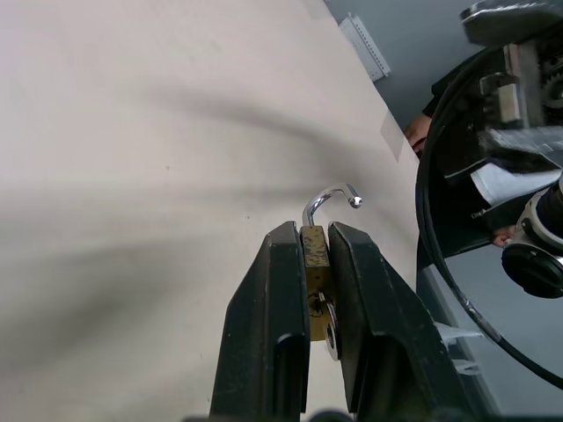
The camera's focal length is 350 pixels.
brass padlock pixel:
(314, 263)
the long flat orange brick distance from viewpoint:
not found
